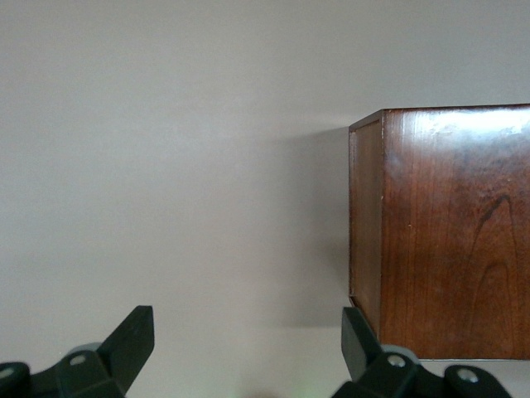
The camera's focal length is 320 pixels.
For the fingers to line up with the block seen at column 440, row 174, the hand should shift 23.4 cm to the right.
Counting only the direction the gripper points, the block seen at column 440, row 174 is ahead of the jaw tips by 25.6 cm.
